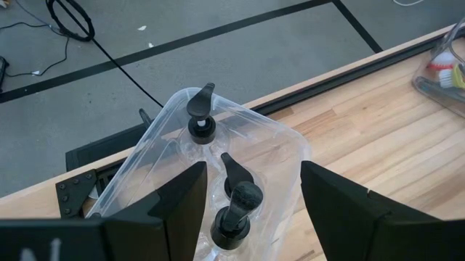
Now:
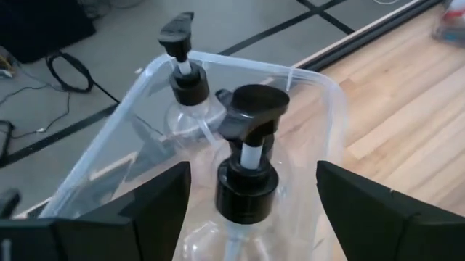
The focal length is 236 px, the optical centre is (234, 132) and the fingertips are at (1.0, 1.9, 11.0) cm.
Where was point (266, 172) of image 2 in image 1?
[242, 227]
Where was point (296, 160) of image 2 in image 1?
[274, 174]
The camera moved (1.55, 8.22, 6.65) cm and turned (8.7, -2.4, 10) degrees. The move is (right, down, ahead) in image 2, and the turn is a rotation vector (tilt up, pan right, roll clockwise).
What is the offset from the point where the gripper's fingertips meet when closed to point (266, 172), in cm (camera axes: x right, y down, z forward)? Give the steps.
Match in image 1: (242, 227)
Lens distortion: small
Without the rotation = (242, 227) rotated by (-8.7, 2.4, -10) degrees = (274, 268)
Disparity in y = 268 − 172 = 96 px
Pixels from centre = 268 − 132 = 136 px
Depth = (focal length × move down − pixels from centre × move ahead) ÷ disparity = (236 × 8.22 − 136 × 6.65) ÷ 96 = (1939.92 − 904.4) ÷ 96 = 1035.52 ÷ 96 = 10.8 cm
Right of the camera = (x − centre x) × depth ÷ focal length = (266 − 234) × 10.8 ÷ 236 = 1.5 cm
Down from the camera = (y − centre y) × depth ÷ focal length = (172 − 132) × 10.8 ÷ 236 = 1.8 cm
Offset = (right, down, depth) − fingertips = (1.5, 1.8, 10.8) − (1.0, 1.9, 11.0) = (0.5, -0.1, -0.2) cm
Is that point where the fingertips would close? yes
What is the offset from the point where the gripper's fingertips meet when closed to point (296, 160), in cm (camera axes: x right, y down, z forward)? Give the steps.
Match in image 1: (274, 174)
Lens distortion: small
Without the rotation = (274, 174) rotated by (-8.7, 2.4, -10) degrees = (296, 204)
Disparity in y = 204 − 160 = 44 px
Pixels from centre = 204 − 132 = 72 px
Depth = (focal length × move down − pixels from centre × move ahead) ÷ disparity = (236 × 8.22 − 72 × 6.65) ÷ 44 = (1939.92 − 478.8) ÷ 44 = 1461.12 ÷ 44 = 33.2 cm
Right of the camera = (x − centre x) × depth ÷ focal length = (296 − 234) × 33.2 ÷ 236 = 8.7 cm
Down from the camera = (y − centre y) × depth ÷ focal length = (160 − 132) × 33.2 ÷ 236 = 3.9 cm
Offset = (right, down, depth) − fingertips = (8.7, 3.9, 33.2) − (1.0, 1.9, 11.0) = (7.7, 2.0, 22.2) cm
Is that point where the fingertips would close? no
